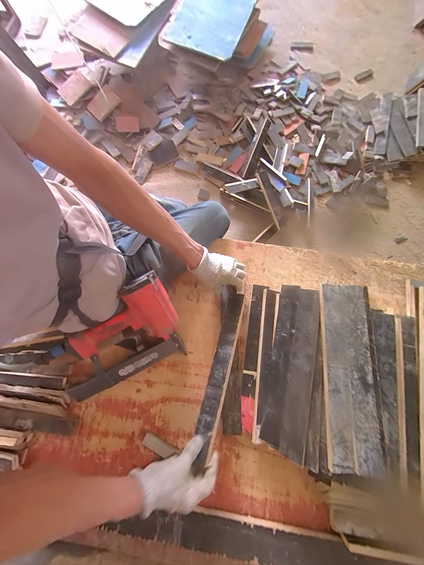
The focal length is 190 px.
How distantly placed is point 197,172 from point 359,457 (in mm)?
1623

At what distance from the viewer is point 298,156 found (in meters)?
1.36

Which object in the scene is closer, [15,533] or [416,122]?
[15,533]

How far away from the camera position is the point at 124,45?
1.40 m

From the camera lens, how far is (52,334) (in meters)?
0.53

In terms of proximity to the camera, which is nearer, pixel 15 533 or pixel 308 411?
pixel 15 533

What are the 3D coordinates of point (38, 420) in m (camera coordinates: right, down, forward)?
(-0.448, 0.355, 0.491)

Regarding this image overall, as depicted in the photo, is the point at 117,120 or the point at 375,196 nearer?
the point at 375,196

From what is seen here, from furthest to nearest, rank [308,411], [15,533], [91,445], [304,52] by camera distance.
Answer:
[304,52]
[91,445]
[308,411]
[15,533]

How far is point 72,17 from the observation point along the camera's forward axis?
4.568ft

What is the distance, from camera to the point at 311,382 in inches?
16.38

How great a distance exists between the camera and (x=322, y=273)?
22.33 inches

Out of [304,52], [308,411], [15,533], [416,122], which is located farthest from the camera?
[304,52]

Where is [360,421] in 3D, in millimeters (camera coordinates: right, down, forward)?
(297, 277, 380)

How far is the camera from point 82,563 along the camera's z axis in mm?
437

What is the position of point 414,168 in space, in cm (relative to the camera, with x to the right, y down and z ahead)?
(136.9, -77.5, 128.6)

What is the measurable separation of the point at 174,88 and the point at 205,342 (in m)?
2.16

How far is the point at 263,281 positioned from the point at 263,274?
0.077 ft

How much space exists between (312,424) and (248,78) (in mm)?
2303

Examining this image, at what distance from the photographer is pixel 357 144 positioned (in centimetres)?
132.4

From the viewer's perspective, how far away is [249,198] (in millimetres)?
1340

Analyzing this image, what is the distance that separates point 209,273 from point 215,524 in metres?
0.56

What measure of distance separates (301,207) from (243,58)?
1.36 metres
